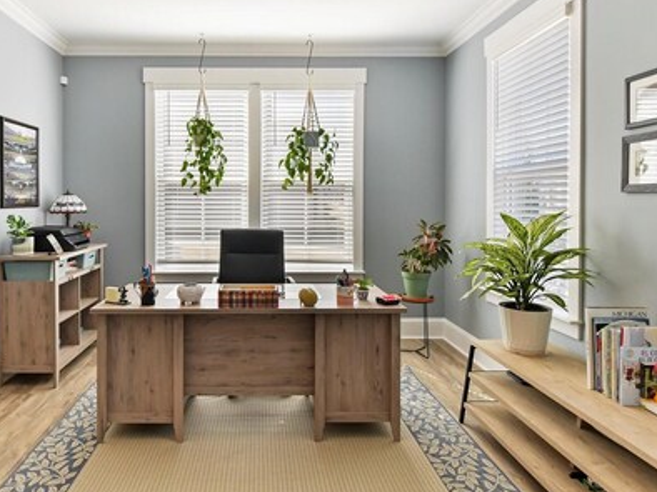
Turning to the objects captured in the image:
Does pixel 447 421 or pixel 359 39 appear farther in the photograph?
pixel 359 39

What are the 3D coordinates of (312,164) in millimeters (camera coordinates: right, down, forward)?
(-162, -759, 4639)

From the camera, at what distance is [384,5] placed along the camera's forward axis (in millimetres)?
3765

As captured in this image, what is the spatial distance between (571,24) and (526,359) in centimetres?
187

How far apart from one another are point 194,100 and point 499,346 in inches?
131

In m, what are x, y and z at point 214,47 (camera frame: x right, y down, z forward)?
(-1.08, -1.87, 4.54)

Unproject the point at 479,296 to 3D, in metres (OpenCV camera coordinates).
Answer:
(1.16, 0.38, 4.28)

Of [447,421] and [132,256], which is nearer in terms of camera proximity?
[447,421]

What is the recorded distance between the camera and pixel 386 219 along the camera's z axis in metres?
4.98

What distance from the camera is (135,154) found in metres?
4.60

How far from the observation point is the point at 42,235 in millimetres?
3510

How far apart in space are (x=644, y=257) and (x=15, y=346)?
3780 millimetres

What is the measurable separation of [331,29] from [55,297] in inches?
121

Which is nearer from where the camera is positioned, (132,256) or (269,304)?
(269,304)

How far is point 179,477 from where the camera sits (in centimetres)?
243

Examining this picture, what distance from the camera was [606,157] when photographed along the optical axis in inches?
109

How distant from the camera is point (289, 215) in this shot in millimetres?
4867

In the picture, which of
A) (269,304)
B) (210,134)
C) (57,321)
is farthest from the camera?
(210,134)

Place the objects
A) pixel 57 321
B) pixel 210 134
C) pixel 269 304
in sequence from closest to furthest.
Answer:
1. pixel 269 304
2. pixel 57 321
3. pixel 210 134

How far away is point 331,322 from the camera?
2.89 m

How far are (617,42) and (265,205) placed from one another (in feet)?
9.96

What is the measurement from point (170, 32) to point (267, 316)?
276 cm

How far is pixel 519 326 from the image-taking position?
285 centimetres
